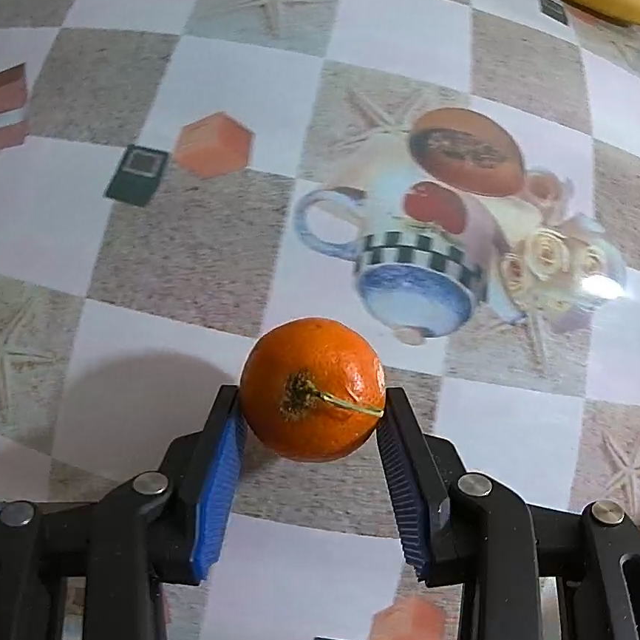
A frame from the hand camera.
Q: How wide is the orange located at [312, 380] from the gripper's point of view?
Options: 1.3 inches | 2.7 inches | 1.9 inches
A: 1.3 inches
